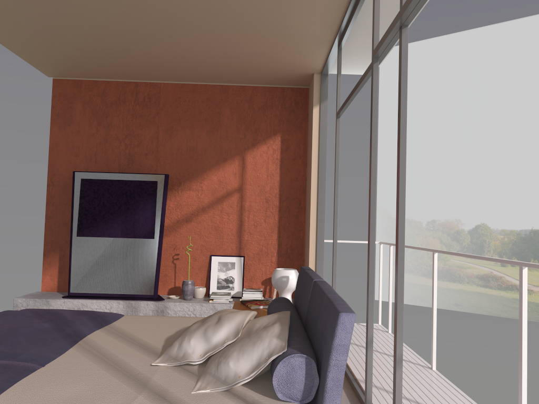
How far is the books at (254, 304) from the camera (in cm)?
394.4
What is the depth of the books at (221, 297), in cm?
589.0
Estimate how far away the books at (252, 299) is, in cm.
585.7
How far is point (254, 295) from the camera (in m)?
5.860
